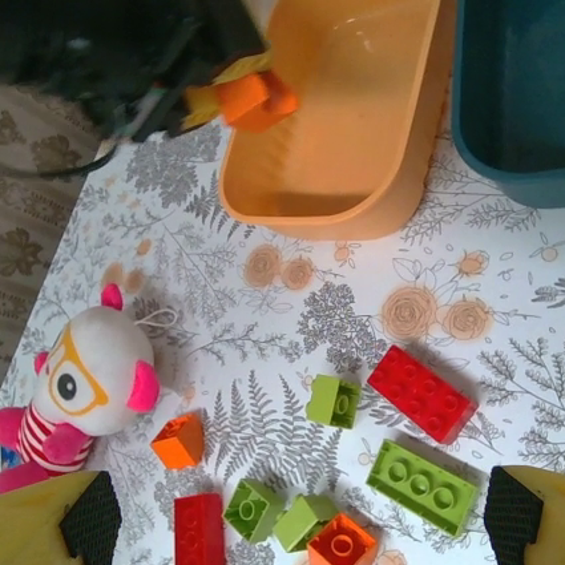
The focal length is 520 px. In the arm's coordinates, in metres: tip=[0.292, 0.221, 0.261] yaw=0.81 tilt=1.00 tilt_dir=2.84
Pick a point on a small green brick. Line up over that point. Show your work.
Small green brick: pixel (309, 515)
Spot straight below the gripper: (555, 508)
Error right in the picture ≈ -0.138 m
Error up in the picture ≈ 0.000 m
Picture right, in the arm's axes = (cos(yaw), sin(yaw)) = (cos(0.81), sin(0.81)) = (0.689, 0.724)
Picture up, in the arm's axes = (-sin(yaw), cos(yaw)) = (-0.724, 0.689)
Move = error right · picture right + error up · picture up = -0.138 · (0.689, 0.724) + 0.000 · (-0.724, 0.689) = (-0.095, -0.100) m
Goal = tip + move = (0.292, 0.221) + (-0.095, -0.100) = (0.197, 0.121) m
Distance to move = √((-0.095)² + (-0.100)²) = 0.138 m
Lined up before the move (within 0.02 m)? 0.138 ≥ 0.02, so no
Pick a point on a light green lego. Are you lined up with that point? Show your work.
Light green lego: pixel (335, 398)
Spot straight below the gripper: (555, 508)
Error right in the picture ≈ -0.116 m
Error up in the picture ≈ 0.071 m
Picture right, in the arm's axes = (cos(yaw), sin(yaw)) = (cos(0.81), sin(0.81)) = (0.689, 0.724)
Picture up, in the arm's axes = (-sin(yaw), cos(yaw)) = (-0.724, 0.689)
Move = error right · picture right + error up · picture up = -0.116 · (0.689, 0.724) + 0.071 · (-0.724, 0.689) = (-0.131, -0.035) m
Goal = tip + move = (0.292, 0.221) + (-0.131, -0.035) = (0.161, 0.186) m
Distance to move = √((-0.131)² + (-0.035)²) = 0.136 m
Lined up (within 0.02 m)? 0.136 ≥ 0.02, so no
